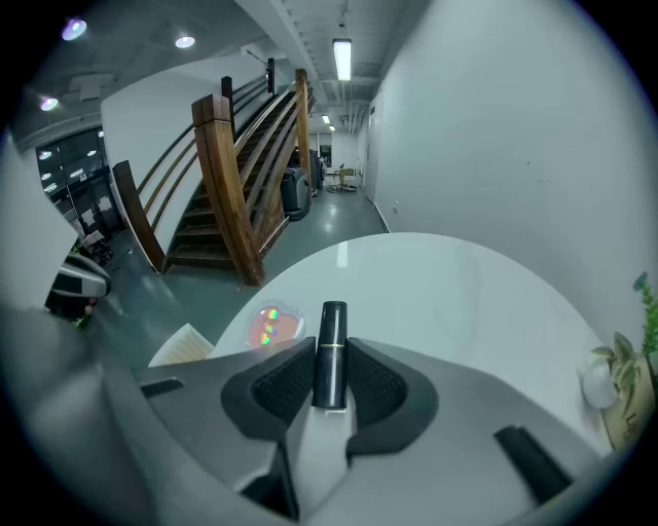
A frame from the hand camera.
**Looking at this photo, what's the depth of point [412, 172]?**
Approximately 106.3 cm.

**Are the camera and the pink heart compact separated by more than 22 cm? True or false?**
False.

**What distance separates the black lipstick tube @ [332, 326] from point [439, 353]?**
Approximately 9.7 cm.

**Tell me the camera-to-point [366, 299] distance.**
Approximately 15.8 cm.

